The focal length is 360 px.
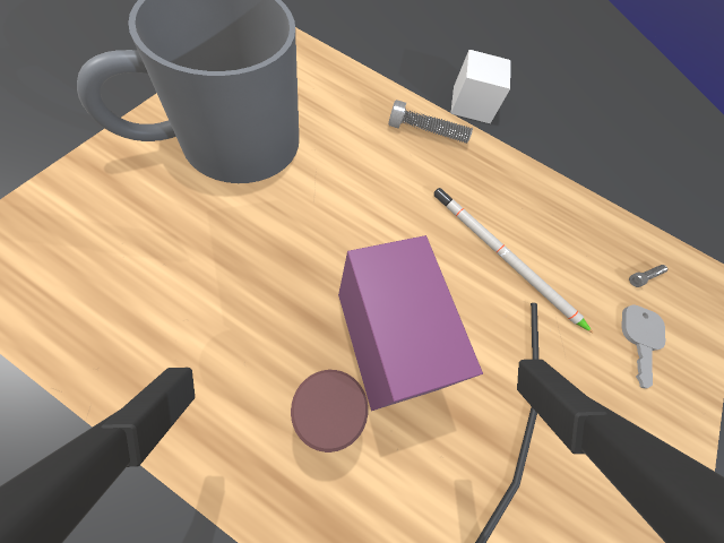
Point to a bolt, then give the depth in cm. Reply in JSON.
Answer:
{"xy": [428, 123], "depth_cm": 26.4}

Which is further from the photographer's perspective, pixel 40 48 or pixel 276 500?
pixel 40 48

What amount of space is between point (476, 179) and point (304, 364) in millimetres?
181

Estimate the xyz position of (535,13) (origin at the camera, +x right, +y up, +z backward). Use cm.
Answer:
(18.1, 27.0, -37.2)

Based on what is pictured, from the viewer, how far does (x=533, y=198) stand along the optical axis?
26.3 centimetres

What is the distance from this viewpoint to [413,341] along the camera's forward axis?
14.7 centimetres

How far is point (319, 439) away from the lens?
14.6cm

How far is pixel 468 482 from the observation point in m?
0.179

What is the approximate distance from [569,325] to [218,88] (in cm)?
23.9

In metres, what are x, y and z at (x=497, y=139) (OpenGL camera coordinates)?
(0.108, 0.105, -0.284)

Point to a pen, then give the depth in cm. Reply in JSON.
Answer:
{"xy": [513, 259], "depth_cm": 23.0}

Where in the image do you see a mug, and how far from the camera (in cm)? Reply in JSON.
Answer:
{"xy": [210, 106], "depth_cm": 18.0}

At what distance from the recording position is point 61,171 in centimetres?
22.1

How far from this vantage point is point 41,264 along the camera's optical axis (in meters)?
0.196

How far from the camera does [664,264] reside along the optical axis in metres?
0.254

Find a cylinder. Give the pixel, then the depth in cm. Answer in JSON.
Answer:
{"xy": [329, 411], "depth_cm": 15.1}

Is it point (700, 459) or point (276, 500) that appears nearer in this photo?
point (276, 500)

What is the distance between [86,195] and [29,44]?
0.489ft

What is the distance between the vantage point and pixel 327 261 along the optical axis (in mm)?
219

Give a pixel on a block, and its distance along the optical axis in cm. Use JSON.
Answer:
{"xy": [403, 322], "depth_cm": 15.0}

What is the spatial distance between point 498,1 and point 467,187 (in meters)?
0.255

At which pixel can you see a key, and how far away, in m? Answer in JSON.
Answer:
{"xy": [644, 338], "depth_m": 0.222}

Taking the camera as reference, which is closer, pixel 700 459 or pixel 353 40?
pixel 700 459
